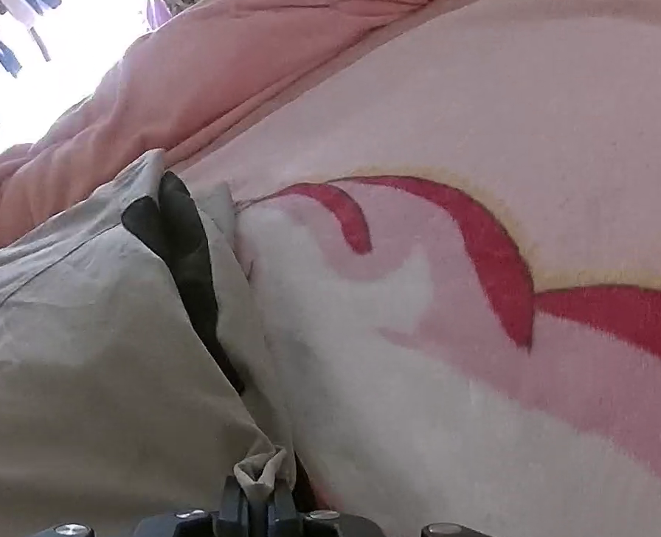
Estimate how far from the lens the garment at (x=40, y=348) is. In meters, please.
0.20m
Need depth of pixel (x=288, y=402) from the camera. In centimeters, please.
18cm
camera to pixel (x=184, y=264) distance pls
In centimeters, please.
24cm
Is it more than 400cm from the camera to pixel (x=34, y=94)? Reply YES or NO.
NO
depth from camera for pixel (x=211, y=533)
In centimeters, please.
9cm
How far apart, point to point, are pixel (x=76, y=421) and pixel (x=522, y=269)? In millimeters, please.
170mm
